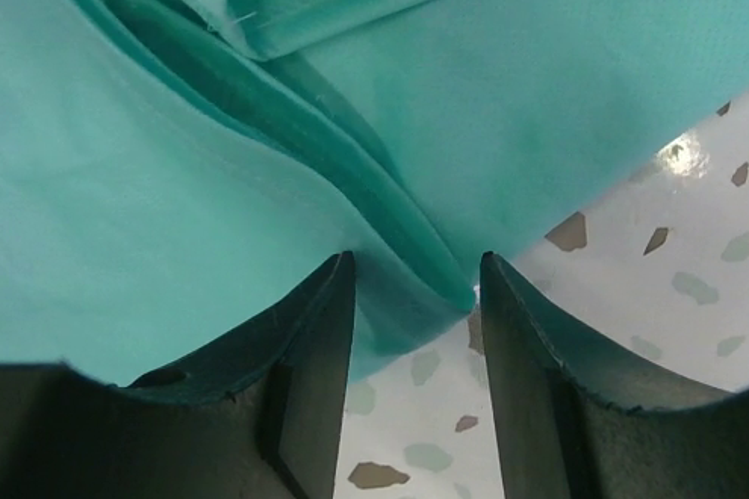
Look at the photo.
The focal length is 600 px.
Check whether the end effector's approach axis comes within 50 mm of the teal fabric at (389,44).
Yes
How far into the scene is the teal fabric at (389,44), counting from the camera in millimetres? Tell me briefly.
Depth: 145 mm.
